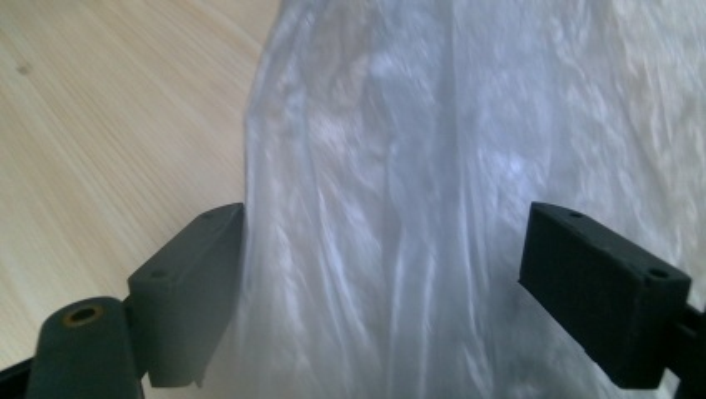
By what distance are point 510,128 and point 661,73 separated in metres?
0.073

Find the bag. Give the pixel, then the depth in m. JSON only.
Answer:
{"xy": [433, 206], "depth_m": 0.128}

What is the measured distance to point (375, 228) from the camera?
12.5cm

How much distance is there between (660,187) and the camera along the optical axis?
12.9 centimetres

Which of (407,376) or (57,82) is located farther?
(57,82)

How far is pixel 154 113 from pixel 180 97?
0.013m

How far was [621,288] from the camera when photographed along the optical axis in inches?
2.60

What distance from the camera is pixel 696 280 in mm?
115

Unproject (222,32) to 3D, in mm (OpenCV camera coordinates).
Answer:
(-60, -78, 166)

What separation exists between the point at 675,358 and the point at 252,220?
11.3 cm

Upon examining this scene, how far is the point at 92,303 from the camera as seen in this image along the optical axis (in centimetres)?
6.1

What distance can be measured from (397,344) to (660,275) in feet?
0.223

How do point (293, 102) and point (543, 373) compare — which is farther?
point (293, 102)

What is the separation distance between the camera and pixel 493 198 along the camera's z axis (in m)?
0.129

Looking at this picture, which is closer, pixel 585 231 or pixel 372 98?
pixel 585 231

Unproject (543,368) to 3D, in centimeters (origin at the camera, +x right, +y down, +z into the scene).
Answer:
(5.4, 4.7, 10.1)

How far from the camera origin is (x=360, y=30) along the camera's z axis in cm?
16.5

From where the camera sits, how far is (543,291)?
0.284 ft
